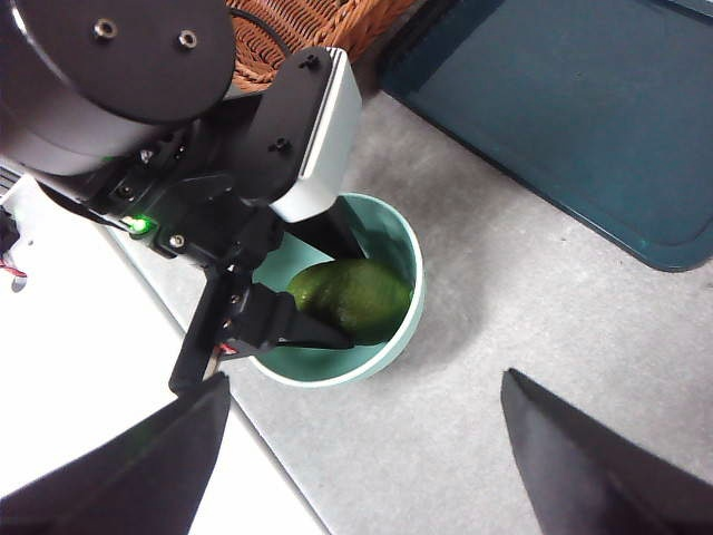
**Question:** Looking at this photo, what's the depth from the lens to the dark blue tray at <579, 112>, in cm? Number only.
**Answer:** 33.5

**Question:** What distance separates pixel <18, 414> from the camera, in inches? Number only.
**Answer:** 16.2

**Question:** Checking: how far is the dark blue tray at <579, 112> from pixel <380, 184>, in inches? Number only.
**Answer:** 5.6

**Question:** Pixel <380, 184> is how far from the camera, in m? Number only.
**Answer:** 0.370

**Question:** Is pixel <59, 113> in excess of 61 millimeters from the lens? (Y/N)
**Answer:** Y

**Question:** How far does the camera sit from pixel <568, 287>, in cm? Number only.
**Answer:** 30.5

